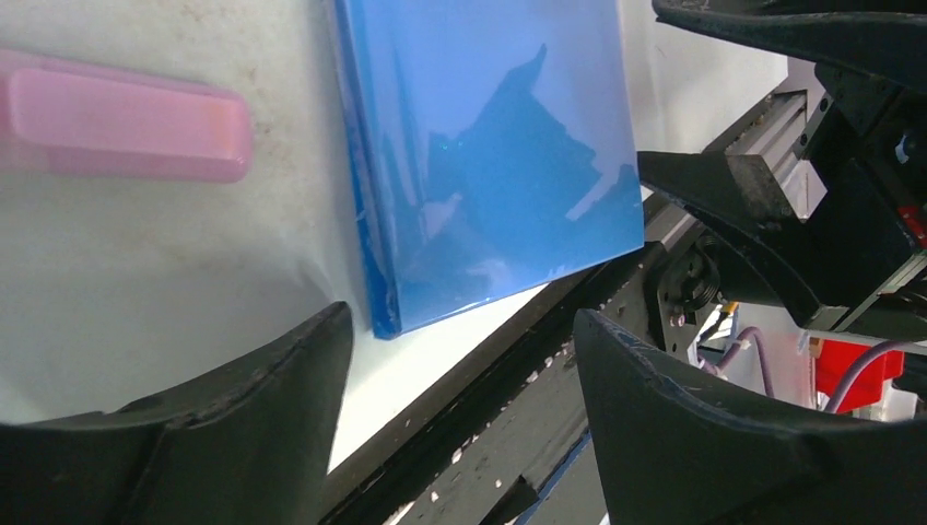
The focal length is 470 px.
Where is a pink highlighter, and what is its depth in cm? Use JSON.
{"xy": [94, 120], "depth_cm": 9.6}
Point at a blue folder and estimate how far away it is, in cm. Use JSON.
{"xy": [488, 115], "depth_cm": 17.6}
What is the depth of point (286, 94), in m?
0.14
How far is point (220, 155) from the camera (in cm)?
11.3
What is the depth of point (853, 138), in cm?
21.2
